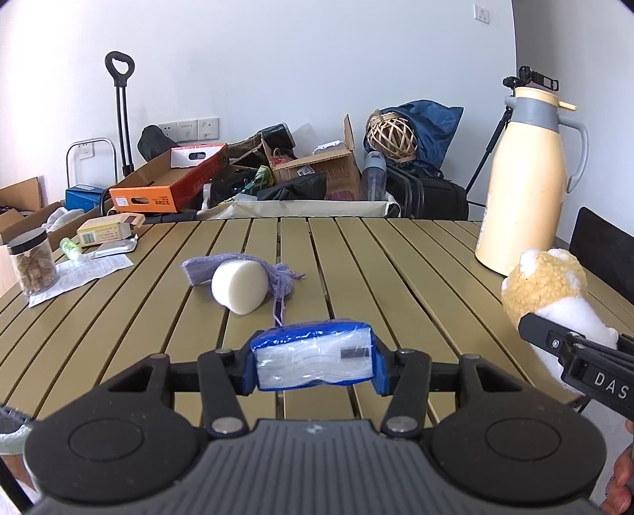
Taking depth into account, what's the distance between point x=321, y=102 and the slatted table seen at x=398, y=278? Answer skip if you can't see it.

89.8cm

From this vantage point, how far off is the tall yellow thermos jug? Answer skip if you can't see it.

35.8cm

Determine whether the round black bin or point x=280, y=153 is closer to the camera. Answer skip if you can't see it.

skip

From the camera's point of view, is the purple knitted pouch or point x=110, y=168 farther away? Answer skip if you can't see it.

Point x=110, y=168

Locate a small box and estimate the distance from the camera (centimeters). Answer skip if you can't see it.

x=108, y=233, 50.5cm

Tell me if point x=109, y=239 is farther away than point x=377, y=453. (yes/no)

Yes

